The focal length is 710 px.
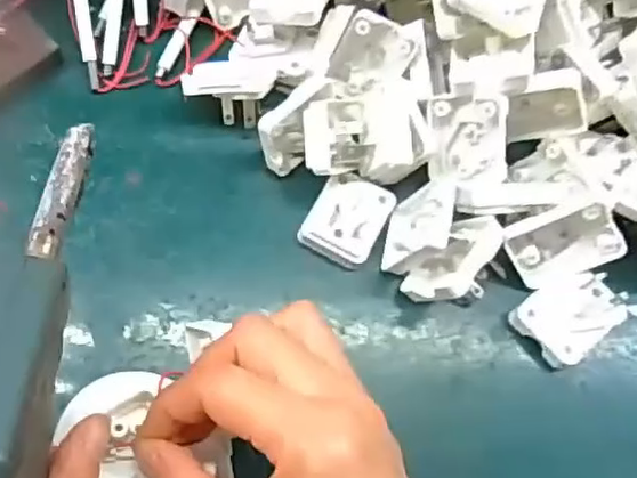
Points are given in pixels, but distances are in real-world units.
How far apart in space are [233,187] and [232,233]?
0.089 ft

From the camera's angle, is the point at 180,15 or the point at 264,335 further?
the point at 180,15

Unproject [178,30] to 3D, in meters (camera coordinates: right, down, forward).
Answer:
(-0.084, -0.123, 0.418)

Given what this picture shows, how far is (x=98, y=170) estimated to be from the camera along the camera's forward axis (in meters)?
0.39

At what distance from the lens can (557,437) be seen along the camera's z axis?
1.280 ft

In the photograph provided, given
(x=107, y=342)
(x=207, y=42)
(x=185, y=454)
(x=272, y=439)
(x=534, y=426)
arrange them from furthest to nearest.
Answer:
(x=207, y=42) > (x=534, y=426) > (x=107, y=342) > (x=185, y=454) > (x=272, y=439)

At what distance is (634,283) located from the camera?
17.20 inches

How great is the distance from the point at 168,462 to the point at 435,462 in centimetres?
16.1

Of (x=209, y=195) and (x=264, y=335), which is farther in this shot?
(x=209, y=195)

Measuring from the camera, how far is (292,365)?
0.827 ft

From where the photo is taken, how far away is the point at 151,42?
424 mm

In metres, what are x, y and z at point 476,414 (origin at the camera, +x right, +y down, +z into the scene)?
(0.074, 0.088, 0.380)

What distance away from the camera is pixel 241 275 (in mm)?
381

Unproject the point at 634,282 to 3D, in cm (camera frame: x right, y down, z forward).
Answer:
(16.2, 2.5, 43.6)

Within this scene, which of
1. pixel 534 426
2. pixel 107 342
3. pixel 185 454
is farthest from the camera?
pixel 534 426

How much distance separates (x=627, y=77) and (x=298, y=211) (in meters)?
0.18

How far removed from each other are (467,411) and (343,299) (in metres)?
0.08

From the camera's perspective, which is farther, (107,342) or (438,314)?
(438,314)

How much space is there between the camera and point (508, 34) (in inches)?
15.94

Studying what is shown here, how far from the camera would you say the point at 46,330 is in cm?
20.8

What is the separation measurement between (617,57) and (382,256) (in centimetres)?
16.7

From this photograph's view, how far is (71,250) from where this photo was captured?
0.36 meters

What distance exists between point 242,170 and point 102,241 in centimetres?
8.8
